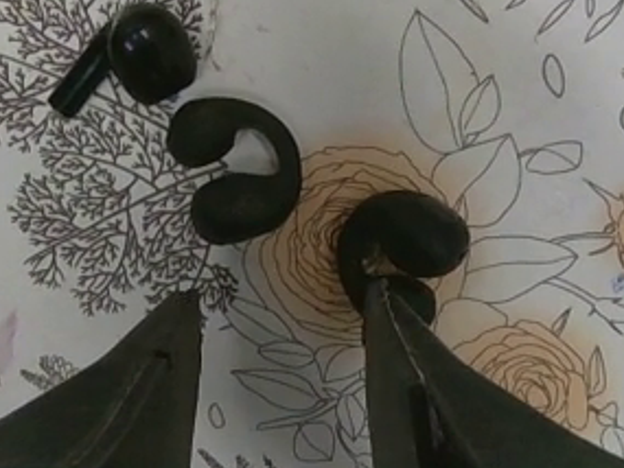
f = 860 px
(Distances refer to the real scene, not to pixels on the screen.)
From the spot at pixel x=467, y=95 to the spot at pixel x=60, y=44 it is 7.8 centimetres.
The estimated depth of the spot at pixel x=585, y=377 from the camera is 16.3 centimetres.
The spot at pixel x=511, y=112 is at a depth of 15.3 centimetres.
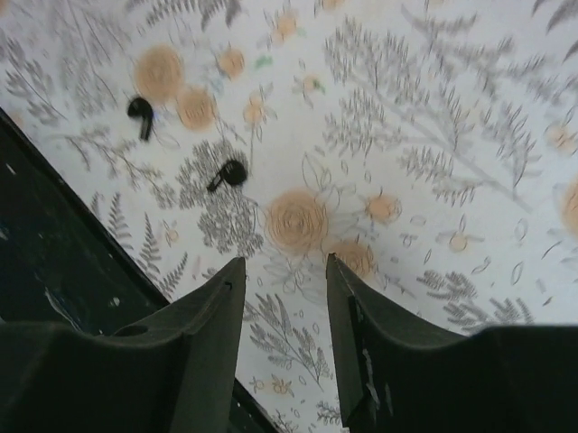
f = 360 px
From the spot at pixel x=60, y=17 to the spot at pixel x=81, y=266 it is 19.6 centimetres.
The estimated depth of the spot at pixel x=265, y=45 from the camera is 23.2 centimetres.
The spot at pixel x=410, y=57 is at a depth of 20.8 centimetres.
